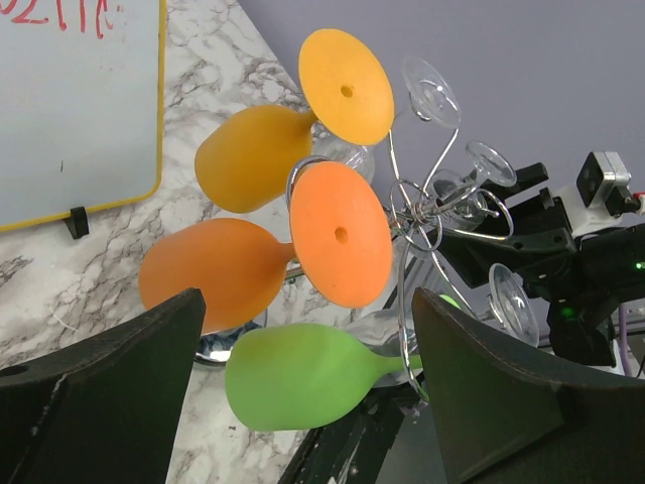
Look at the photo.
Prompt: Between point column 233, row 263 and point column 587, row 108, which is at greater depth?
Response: point column 587, row 108

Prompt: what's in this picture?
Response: a gripper is near a wire rack holding yellow, orange and green wine glasses along with some clear ones, above a marble-patterned surface.

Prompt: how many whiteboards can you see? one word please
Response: one

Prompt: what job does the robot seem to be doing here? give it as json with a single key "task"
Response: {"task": "handling wine glasses on a metal rack"}

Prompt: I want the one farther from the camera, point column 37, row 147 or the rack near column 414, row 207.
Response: point column 37, row 147

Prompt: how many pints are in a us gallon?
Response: there are 8 pints in a us gallon.

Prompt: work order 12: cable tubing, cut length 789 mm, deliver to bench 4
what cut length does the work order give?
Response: 789 mm

